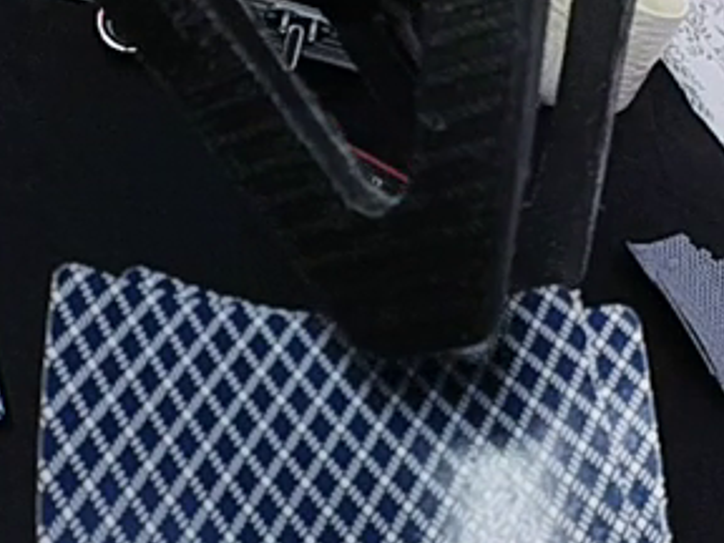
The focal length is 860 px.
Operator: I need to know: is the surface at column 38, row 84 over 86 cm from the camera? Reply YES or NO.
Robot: NO
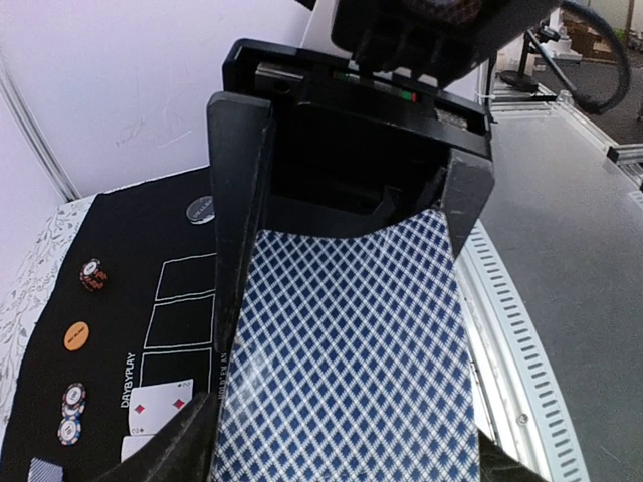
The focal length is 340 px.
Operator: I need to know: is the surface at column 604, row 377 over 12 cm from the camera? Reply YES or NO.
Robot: YES
